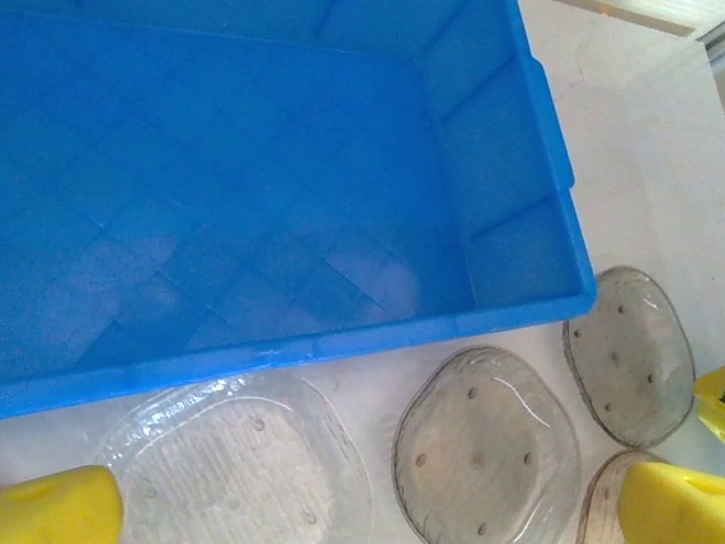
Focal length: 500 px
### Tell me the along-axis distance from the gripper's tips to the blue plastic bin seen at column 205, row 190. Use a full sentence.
The forward distance from the fingertips along the approach axis to the blue plastic bin seen at column 205, row 190 is 23.2cm.

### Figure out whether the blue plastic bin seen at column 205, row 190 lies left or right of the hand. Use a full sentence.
From the hand's current position, the blue plastic bin seen at column 205, row 190 is to the left.

